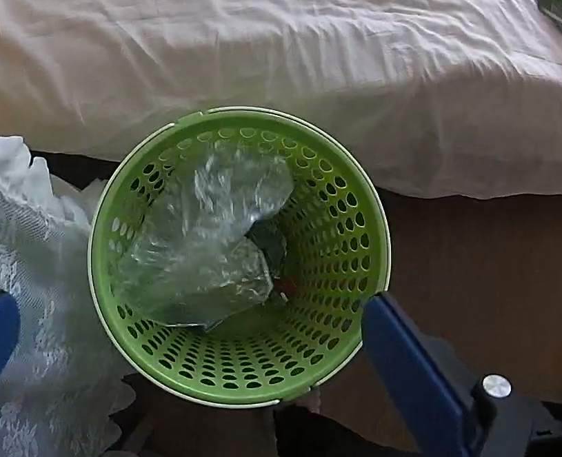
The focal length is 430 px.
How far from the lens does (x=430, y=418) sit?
0.276ft

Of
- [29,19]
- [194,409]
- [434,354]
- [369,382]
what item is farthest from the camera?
[369,382]

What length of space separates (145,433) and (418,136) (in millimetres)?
721

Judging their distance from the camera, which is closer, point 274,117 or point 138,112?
point 274,117

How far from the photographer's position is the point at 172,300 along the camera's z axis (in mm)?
482

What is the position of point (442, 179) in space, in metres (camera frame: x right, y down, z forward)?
(0.248, -0.067, 0.612)

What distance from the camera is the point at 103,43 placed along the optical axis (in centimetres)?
38.9

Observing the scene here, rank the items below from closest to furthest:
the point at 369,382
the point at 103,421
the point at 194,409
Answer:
the point at 103,421, the point at 194,409, the point at 369,382

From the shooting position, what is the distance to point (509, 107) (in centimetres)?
49.3

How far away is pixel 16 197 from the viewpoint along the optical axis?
0.260 metres

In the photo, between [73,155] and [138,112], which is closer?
[138,112]

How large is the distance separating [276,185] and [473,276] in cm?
72.3

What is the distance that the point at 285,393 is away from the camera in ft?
1.140

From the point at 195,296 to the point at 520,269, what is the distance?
0.912 m

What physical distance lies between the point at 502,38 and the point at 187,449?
37.19 inches

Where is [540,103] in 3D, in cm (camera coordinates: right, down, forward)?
(37.6, -15.6, 49.8)

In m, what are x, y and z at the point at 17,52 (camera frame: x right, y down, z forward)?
(-0.283, -0.193, 0.371)

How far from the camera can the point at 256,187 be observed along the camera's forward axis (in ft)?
1.521

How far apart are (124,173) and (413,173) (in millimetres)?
398

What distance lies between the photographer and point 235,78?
415 millimetres

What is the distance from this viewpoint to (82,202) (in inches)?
16.73

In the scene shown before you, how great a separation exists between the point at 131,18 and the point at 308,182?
265mm
